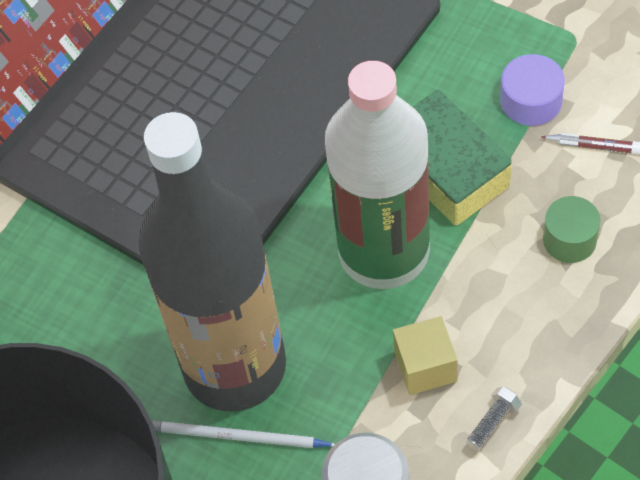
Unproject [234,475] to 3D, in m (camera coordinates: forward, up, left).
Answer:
(1.089, -0.164, 0.060)

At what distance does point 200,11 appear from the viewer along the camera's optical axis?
1.278m

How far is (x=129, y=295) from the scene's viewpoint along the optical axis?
1.165 metres

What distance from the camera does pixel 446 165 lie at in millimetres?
1157

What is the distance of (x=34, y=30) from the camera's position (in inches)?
48.15

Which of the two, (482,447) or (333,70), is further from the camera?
(333,70)

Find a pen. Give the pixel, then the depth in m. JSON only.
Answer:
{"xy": [239, 435], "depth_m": 1.096}

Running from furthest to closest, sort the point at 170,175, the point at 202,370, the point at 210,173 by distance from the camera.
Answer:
the point at 210,173, the point at 202,370, the point at 170,175

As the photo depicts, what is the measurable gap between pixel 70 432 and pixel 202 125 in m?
0.266

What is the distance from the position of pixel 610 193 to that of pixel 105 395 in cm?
41.1

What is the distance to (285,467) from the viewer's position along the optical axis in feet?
3.574

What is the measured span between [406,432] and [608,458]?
736mm

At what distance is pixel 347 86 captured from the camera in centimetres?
123.0

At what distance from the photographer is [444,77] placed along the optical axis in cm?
124.3

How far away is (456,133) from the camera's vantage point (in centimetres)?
117.0

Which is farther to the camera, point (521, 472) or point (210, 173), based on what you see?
point (210, 173)

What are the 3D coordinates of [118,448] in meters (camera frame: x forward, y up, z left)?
(1.101, -0.147, 0.142)

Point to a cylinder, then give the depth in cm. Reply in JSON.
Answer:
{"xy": [571, 229], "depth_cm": 113.4}

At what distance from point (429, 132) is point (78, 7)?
30.4cm
